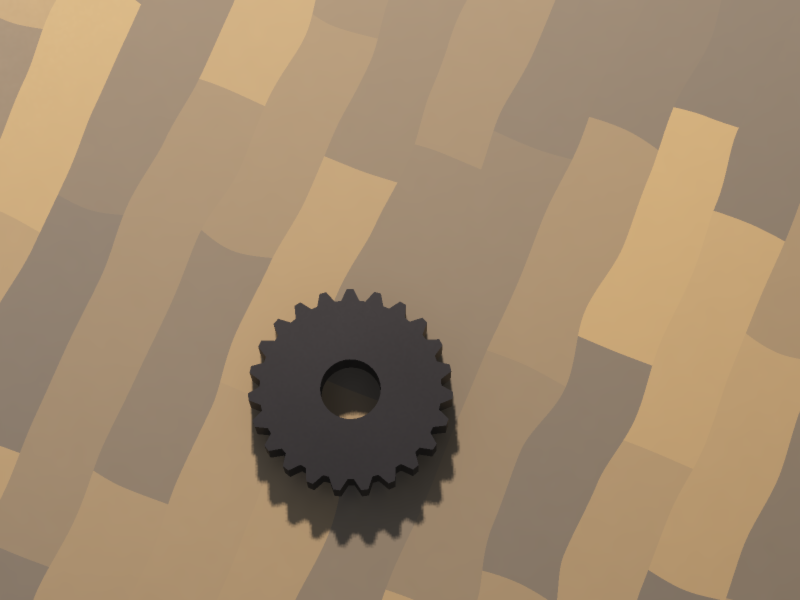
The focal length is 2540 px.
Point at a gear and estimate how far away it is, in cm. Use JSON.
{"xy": [329, 352], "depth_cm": 55.3}
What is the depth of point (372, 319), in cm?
55.4
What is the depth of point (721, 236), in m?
0.57
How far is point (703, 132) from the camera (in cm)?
57.3
